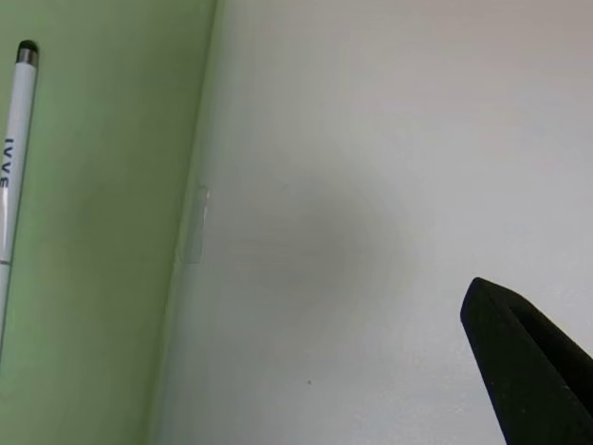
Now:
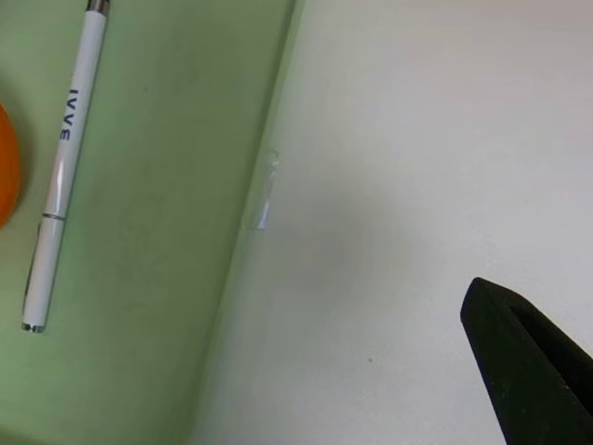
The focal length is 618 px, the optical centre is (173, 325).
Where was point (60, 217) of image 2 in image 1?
[5, 262]
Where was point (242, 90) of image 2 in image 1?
[169, 129]
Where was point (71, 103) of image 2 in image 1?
[7, 152]
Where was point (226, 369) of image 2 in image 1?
[174, 397]
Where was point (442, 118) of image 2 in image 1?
[359, 142]
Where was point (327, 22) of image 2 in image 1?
[245, 59]
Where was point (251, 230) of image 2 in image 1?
[188, 261]
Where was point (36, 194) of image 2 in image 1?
out of view
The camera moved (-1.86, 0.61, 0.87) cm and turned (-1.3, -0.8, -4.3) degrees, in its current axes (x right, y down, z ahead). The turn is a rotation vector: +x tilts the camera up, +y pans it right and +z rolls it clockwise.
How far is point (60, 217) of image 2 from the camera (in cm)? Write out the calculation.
Same point in image 1: (5, 262)
Lens distortion: small
With the camera's turn undone = (5, 262) rotated by (1.3, 0.8, 4.3) degrees = (19, 236)
Parallax in x = 19 - 60 = -41 px
Pixels from centre = 19 - 173 = -154 px
Depth = (focal length * move right - pixels from centre * move ahead) / parallax = (618 * (-1.86) - (-154) * 0.87) / (-41) = (-1149.48 - (-133.98)) / (-41) = -1015.5 / (-41) = 24.8 cm
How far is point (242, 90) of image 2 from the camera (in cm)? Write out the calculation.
Same point in image 1: (169, 129)
Lens distortion: small
With the camera's turn undone = (169, 129) rotated by (1.3, 0.8, 4.3) degrees = (193, 114)
Parallax in x = 193 - 242 = -49 px
Pixels from centre = 193 - 173 = 20 px
Depth = (focal length * move right - pixels from centre * move ahead) / parallax = (618 * (-1.86) - 20 * 0.87) / (-49) = (-1149.48 - 17.4) / (-49) = -1166.88 / (-49) = 23.8 cm
